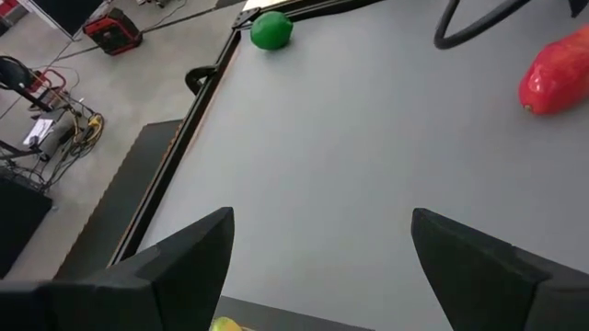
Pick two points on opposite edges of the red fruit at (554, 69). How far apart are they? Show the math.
Physical size ≈ 7.2 cm
Opposite edges: (554, 42), (554, 113)
Size in pixels = 113 − 42 = 71 px
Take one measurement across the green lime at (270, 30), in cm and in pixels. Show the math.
Physical size ≈ 8.5 cm
Opposite edges: (250, 30), (292, 30)
Size in pixels = 292 − 250 = 42 px
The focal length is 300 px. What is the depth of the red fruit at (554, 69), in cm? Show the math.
Depth = focal length × physical size / size in pixels = 300 × 7.2 / 71 = 30.4 cm
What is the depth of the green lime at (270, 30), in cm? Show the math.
Depth = focal length × physical size / size in pixels = 300 × 8.5 / 42 = 60.7 cm
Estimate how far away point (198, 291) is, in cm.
7.7
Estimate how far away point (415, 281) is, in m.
0.283
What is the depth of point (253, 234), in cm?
38.3
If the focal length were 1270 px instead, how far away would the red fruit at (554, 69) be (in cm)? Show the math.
Depth = focal length × physical size / size in pixels = 1270 × 7.2 / 71 = 128.8 cm
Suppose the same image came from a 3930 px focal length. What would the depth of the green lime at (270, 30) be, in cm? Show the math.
Depth = focal length × physical size / size in pixels = 3930 × 8.5 / 42 = 795.4 cm
